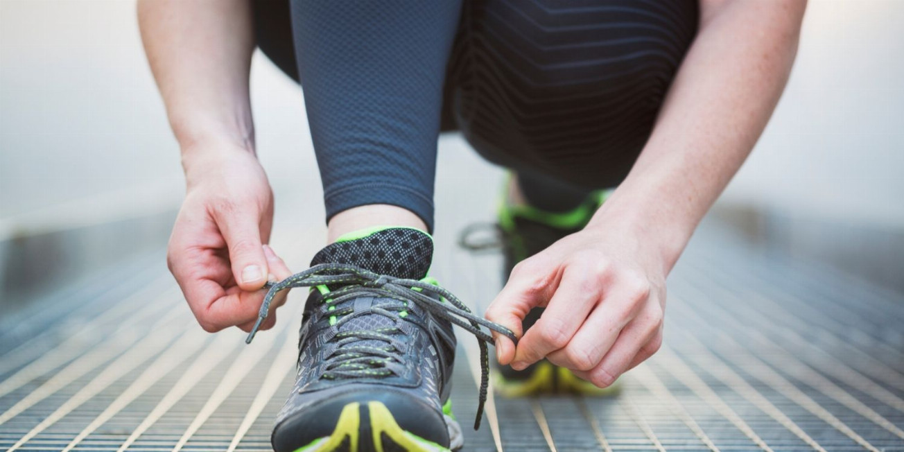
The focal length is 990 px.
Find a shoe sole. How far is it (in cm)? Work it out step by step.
Pixel: (550, 383)
Edge pixels: (493, 381), (620, 386)
Span in pixels = sqrt((620 - 493)^2 + (386 - 381)^2) = 127 px
Physical span ≈ 11.0 cm
Distance from the camera = focal length * physical span / span in pixels = 990 * 11.0 / 127 = 85.7 cm
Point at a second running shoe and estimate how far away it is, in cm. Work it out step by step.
Pixel: (520, 247)
Edge pixels: (528, 205), (543, 393)
Span in pixels = sqrt((543 - 528)^2 + (393 - 205)^2) = 189 px
Physical span ≈ 18.3 cm
Distance from the camera = focal length * physical span / span in pixels = 990 * 18.3 / 189 = 95.9 cm
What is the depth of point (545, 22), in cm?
66.6
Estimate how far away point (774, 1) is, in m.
0.61
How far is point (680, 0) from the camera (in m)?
0.70
